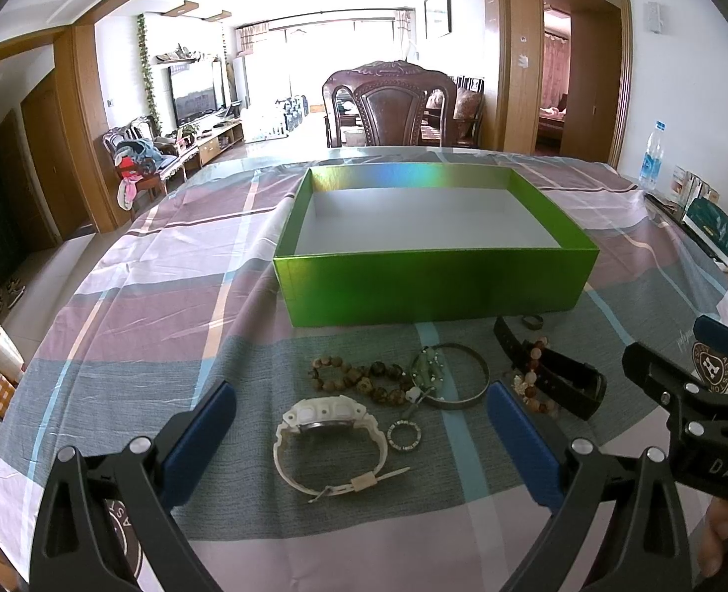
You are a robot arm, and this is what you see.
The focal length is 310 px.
Prompt: Relative to the camera, is the spot at (500, 72) nearer than the spot at (380, 345)?
Response: No.

Prompt: Relative to the camera, is the spot at (169, 235) nearer than the spot at (427, 300)?
Response: No.

Prompt: Relative to the camera, is the spot at (593, 425) nearer than the spot at (152, 158)?
Response: Yes.

Prompt: How far away from the viewer does the spot at (336, 377) sit in centimeters? Tell me briefly.
Response: The spot at (336, 377) is at a depth of 21.8 cm.

Prompt: Say how far the spot at (336, 377) is from the spot at (169, 235). I need it in centimeters. Tell me briefly.
Response: Going straight from the spot at (336, 377) to the spot at (169, 235) covers 38.0 cm.

Prompt: how far is it the spot at (152, 158) to the spot at (427, 300)
I need it in centimeters. Tell me briefly.
Response: Between the spot at (152, 158) and the spot at (427, 300), the distance is 305.2 cm.

